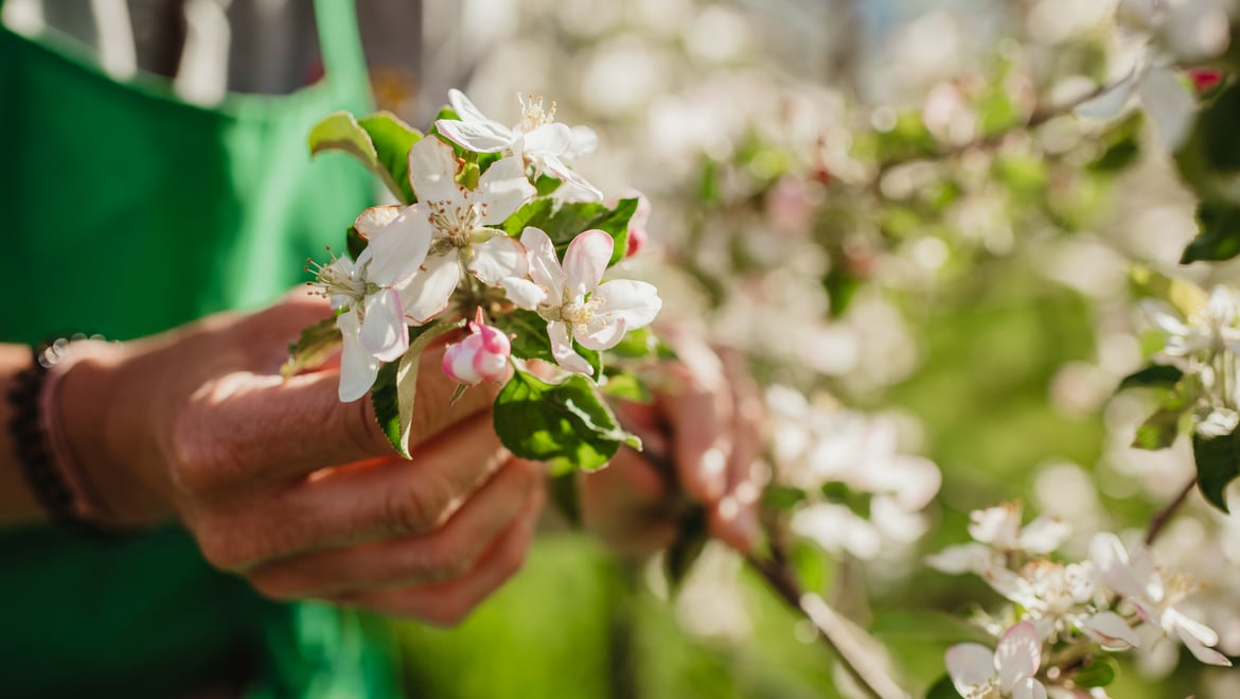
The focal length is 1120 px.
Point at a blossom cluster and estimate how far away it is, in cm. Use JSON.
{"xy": [480, 255], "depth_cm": 24.5}
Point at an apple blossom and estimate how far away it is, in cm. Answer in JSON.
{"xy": [455, 227], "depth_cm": 25.3}
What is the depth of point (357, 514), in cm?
31.0
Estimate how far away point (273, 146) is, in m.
0.50
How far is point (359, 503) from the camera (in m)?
0.31
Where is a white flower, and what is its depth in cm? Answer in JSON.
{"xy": [371, 298], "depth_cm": 24.8}
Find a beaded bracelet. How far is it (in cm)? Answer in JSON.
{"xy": [52, 442], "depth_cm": 37.3}
